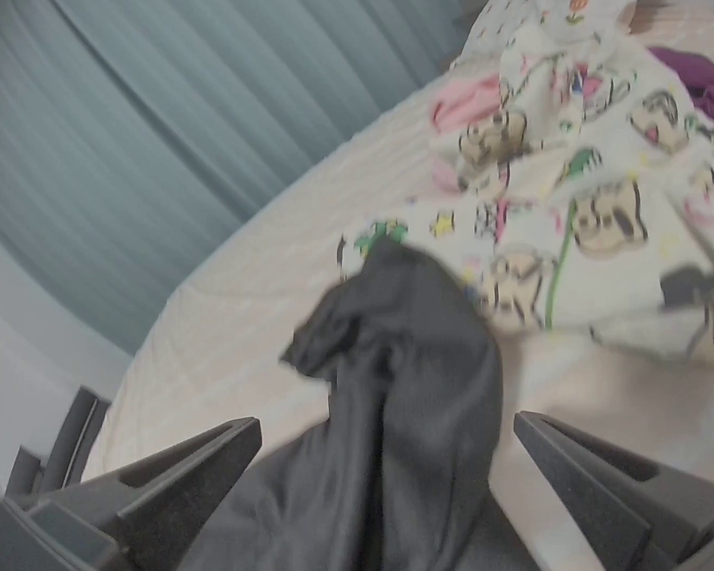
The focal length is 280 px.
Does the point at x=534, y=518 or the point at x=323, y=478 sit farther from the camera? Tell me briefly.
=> Probably the point at x=323, y=478.
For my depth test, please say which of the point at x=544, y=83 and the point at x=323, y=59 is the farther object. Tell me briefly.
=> The point at x=323, y=59, by depth.
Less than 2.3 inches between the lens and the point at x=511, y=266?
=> nope
